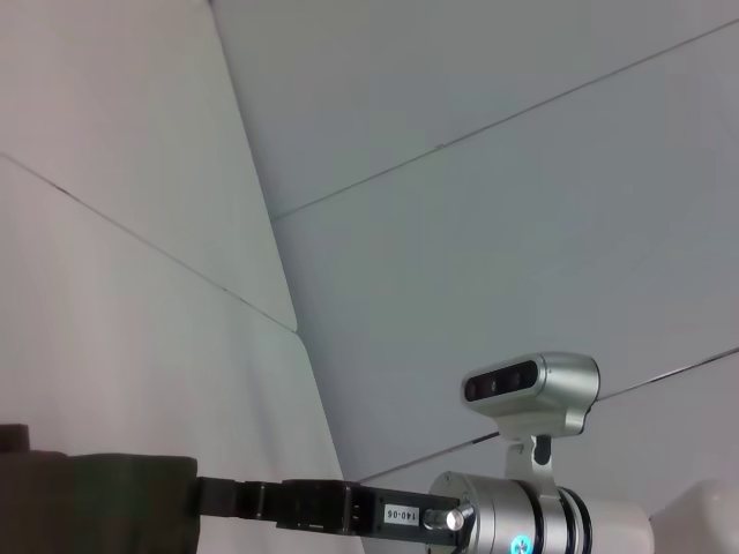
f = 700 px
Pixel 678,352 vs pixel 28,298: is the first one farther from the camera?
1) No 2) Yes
2)
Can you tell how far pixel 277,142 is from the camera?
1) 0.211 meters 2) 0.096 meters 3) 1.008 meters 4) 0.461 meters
3)
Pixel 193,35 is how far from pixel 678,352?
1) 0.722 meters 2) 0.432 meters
1)
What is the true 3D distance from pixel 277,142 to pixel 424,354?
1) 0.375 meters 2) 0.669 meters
1)
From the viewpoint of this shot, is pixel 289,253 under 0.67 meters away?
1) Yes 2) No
2)
